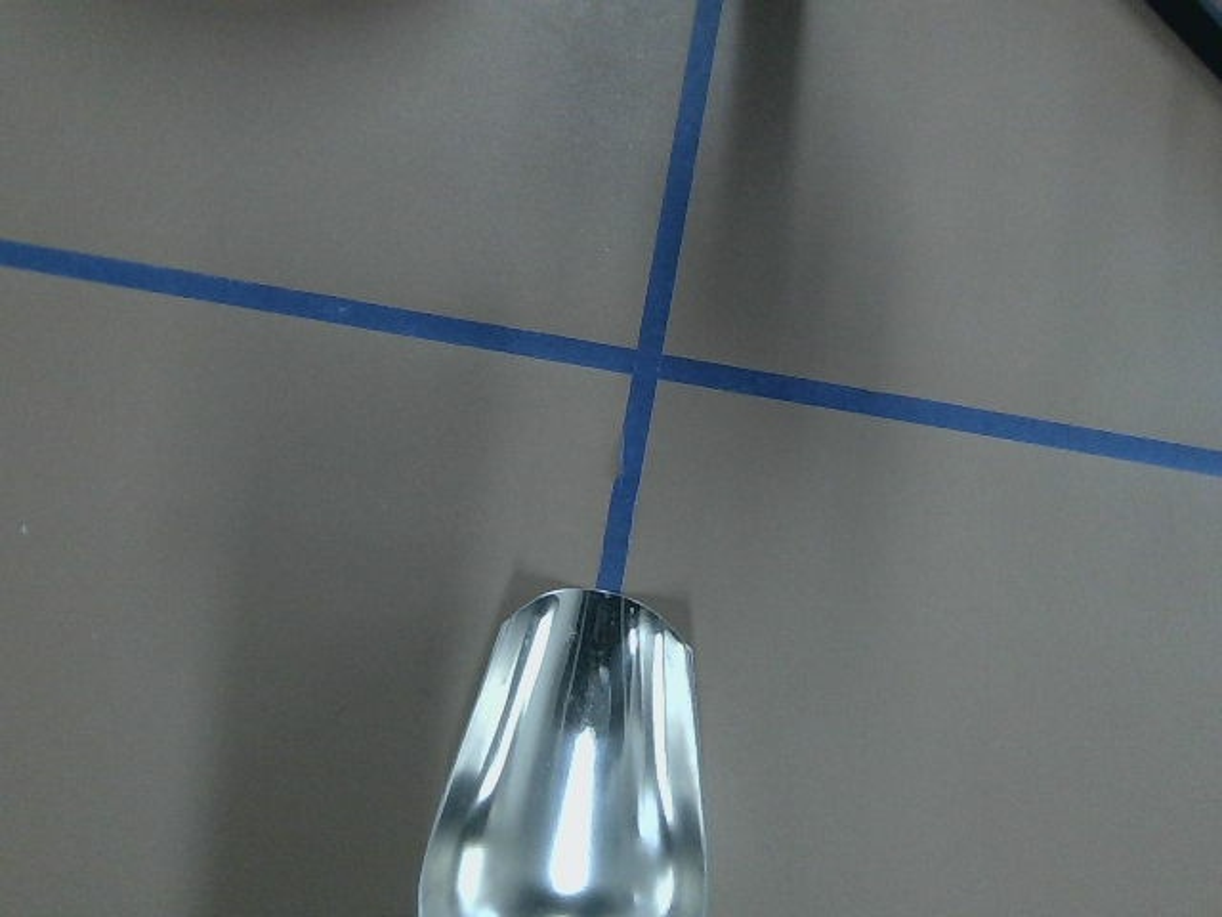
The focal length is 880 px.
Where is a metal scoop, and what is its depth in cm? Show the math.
Location: (569, 816)
Endpoints: (459, 752), (697, 752)
Size in pixels = 697 - 459 = 238 px
Actual size: about 8.7 cm
Depth = focal length * actual size / size in pixels = 880 * 8.7 / 238 = 32.2 cm
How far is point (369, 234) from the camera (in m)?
0.339
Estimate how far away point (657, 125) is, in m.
0.346
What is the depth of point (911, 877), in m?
0.343
